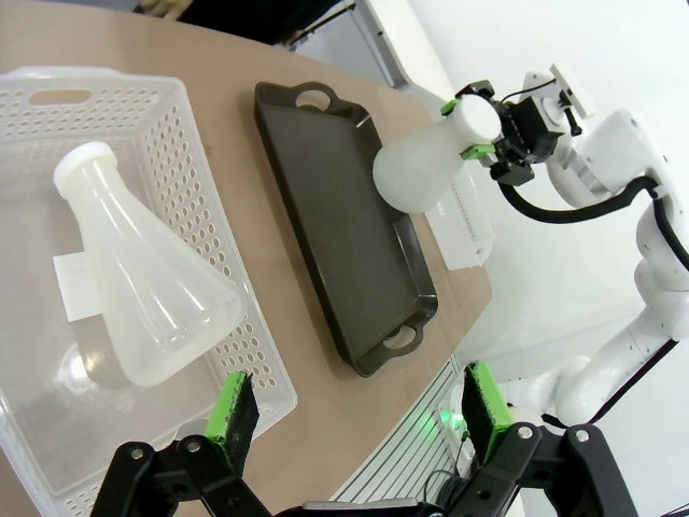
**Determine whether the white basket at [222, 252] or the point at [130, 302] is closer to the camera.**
the point at [130, 302]

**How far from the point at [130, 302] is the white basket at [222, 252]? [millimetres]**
about 87 mm

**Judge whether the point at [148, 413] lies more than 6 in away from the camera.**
yes

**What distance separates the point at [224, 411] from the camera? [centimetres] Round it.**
about 12 cm

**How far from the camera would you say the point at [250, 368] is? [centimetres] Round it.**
about 31 cm

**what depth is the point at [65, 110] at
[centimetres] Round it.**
about 23 cm

